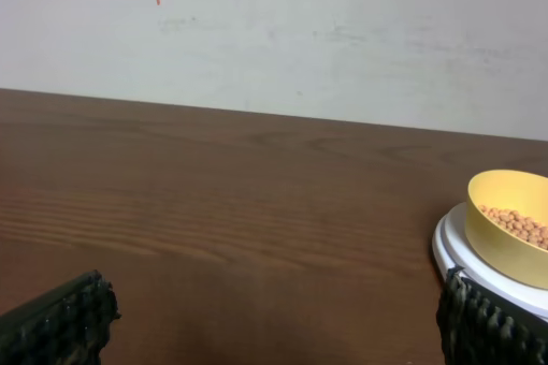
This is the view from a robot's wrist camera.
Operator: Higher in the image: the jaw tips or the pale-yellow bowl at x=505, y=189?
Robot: the pale-yellow bowl at x=505, y=189
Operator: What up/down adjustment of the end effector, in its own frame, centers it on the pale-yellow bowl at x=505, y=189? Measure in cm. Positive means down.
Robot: 8.9
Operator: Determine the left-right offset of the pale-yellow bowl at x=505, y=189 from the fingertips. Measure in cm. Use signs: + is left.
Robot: -21.8
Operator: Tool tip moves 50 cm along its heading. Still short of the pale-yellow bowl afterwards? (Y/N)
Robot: N
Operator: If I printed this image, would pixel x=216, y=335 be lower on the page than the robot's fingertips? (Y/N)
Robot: Y
